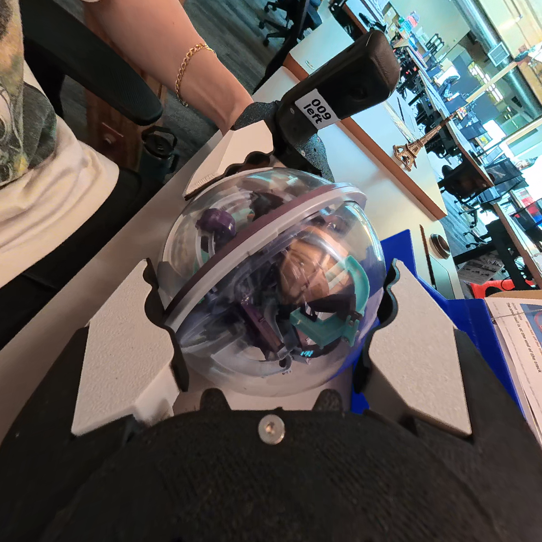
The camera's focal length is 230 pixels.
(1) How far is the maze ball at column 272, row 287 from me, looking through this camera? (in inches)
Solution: Approx. 4.4 in.
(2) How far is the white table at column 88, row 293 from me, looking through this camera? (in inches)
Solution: Approx. 7.0 in.
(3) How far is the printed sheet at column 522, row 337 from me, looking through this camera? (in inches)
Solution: Approx. 13.8 in.
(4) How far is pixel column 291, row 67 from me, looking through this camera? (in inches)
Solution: Approx. 24.7 in.
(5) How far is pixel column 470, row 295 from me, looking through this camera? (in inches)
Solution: Approx. 108.4 in.
